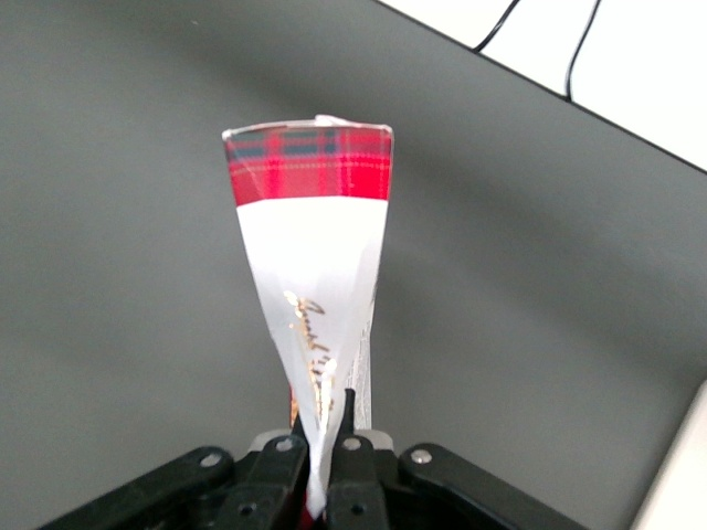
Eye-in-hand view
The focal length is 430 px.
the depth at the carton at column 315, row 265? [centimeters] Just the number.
11.1

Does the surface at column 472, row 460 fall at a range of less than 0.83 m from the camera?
Yep

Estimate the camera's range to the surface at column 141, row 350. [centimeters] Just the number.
43.5

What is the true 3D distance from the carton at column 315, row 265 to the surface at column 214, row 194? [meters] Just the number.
0.341

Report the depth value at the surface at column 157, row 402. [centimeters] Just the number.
44.2

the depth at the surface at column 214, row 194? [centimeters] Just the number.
41.9

